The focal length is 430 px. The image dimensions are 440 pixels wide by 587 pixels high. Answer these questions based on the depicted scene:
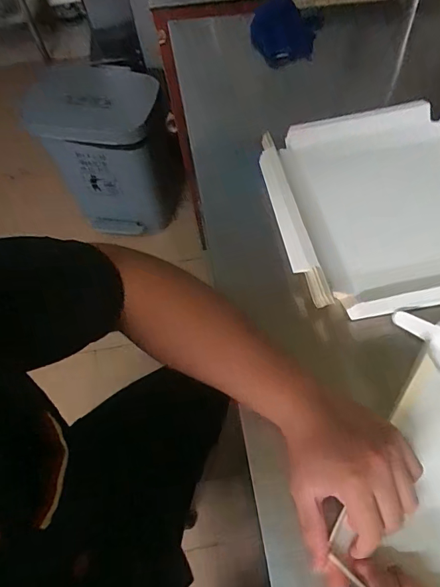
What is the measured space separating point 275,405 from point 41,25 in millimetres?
2470

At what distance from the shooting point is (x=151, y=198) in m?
1.462

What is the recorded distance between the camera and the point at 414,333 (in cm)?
47.0

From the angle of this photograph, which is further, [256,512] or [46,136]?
[46,136]

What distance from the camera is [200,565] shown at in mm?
1015

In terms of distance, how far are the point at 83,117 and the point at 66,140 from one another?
8.5cm

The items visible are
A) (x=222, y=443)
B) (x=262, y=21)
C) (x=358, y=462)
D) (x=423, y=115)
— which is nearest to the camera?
(x=358, y=462)

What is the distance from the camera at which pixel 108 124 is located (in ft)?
4.236

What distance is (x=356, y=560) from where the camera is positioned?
348 mm

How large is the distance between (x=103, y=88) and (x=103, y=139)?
17.4 cm

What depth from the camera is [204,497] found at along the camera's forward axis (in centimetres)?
108.2

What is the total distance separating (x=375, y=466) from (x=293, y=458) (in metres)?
0.074

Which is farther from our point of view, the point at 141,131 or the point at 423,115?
the point at 141,131

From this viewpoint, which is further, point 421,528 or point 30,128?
point 30,128

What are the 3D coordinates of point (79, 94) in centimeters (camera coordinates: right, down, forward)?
(-40.5, -58.2, 131.7)

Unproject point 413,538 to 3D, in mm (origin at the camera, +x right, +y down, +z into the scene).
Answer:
(173, 219, 363)

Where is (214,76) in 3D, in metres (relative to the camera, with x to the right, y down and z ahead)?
(-0.011, -0.526, 1.064)

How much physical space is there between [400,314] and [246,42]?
762mm

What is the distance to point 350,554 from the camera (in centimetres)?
35.2

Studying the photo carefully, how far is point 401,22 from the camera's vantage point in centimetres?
98.7

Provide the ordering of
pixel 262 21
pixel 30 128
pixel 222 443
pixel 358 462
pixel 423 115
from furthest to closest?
1. pixel 30 128
2. pixel 222 443
3. pixel 262 21
4. pixel 423 115
5. pixel 358 462

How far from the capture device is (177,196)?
1.442 metres

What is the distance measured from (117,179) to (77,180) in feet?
0.499
